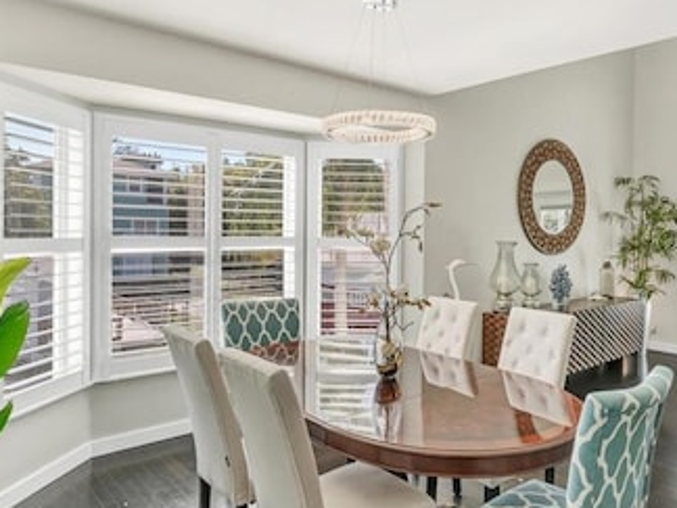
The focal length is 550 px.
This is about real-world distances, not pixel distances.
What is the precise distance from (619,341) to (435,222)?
2.37 meters

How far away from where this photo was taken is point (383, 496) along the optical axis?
2.08m

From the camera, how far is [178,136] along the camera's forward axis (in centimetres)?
405

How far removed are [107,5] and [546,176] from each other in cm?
408

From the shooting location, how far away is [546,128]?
5.37m

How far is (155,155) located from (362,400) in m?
2.46

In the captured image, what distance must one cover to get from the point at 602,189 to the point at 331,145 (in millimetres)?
3442

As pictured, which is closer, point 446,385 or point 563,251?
point 446,385

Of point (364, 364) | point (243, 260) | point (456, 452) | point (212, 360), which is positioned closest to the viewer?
point (456, 452)

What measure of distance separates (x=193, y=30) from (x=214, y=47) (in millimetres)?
251

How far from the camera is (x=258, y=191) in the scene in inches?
173

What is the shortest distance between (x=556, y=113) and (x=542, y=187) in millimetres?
828

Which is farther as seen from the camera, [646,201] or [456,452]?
[646,201]

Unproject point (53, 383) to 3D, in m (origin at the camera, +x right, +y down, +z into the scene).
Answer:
(-1.58, 0.74, 3.60)

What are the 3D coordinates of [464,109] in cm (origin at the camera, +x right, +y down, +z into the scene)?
(115, -128, 470)

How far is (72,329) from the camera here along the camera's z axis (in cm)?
375

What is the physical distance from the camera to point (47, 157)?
354 centimetres

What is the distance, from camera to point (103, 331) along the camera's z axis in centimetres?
390

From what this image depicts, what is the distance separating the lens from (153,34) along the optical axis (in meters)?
3.40

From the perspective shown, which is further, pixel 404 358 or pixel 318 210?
pixel 318 210

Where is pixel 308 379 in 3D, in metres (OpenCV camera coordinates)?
(-0.11, 0.60, 2.73)

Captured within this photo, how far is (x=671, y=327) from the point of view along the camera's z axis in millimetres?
5937

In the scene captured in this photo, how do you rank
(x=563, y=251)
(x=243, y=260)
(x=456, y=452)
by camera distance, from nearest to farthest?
1. (x=456, y=452)
2. (x=243, y=260)
3. (x=563, y=251)
